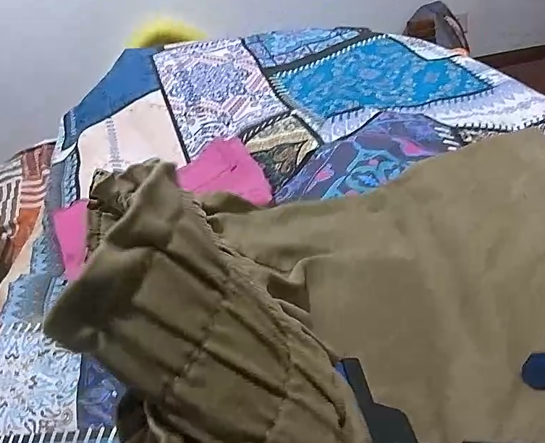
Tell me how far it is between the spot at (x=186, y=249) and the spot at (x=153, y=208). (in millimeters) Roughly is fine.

about 9 mm

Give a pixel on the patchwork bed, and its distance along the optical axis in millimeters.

(x=349, y=82), 616 mm

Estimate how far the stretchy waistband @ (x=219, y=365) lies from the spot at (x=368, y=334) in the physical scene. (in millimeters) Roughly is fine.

about 142 mm

